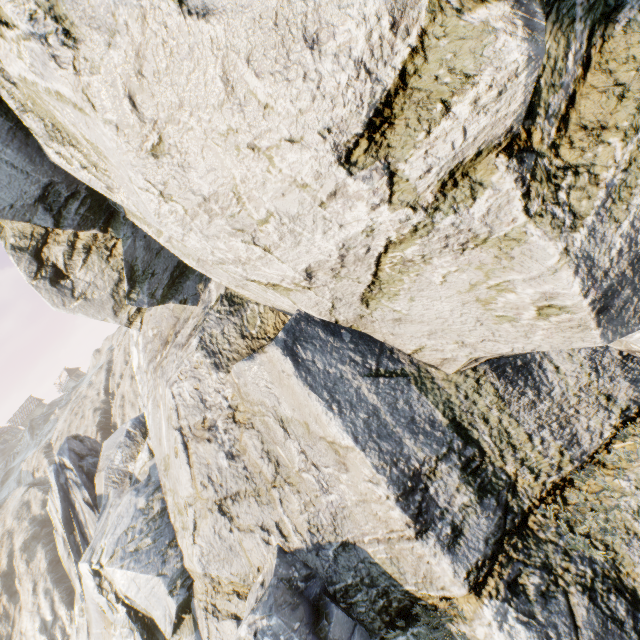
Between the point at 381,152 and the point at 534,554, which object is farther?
the point at 534,554

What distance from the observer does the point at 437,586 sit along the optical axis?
5.31m

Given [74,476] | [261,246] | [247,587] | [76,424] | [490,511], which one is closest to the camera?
[261,246]

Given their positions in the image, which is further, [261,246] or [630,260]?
[261,246]

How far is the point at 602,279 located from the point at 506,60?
7.14 ft

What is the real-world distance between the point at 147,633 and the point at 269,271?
12027 mm

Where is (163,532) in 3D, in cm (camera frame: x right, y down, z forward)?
(-492, 668, 1006)

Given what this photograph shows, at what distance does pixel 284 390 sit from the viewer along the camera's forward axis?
653cm

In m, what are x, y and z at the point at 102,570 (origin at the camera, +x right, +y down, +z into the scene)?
(-7.18, 8.27, 10.56)

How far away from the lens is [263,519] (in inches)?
294

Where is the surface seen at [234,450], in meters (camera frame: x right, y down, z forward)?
(-2.13, 3.25, 7.96)

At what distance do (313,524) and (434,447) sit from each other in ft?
11.0

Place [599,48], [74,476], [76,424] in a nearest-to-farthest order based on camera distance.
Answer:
[599,48] < [74,476] < [76,424]

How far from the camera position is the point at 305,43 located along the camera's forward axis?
2.52m

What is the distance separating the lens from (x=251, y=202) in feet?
14.2

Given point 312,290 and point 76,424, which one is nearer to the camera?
point 312,290

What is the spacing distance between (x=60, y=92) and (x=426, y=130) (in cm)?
507

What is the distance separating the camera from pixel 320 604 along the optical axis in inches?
256

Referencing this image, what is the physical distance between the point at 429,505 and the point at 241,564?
17.7 feet

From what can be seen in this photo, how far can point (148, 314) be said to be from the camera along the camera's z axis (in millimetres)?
11336

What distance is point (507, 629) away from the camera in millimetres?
4863

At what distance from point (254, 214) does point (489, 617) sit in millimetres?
7087

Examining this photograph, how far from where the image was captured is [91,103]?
4219 mm
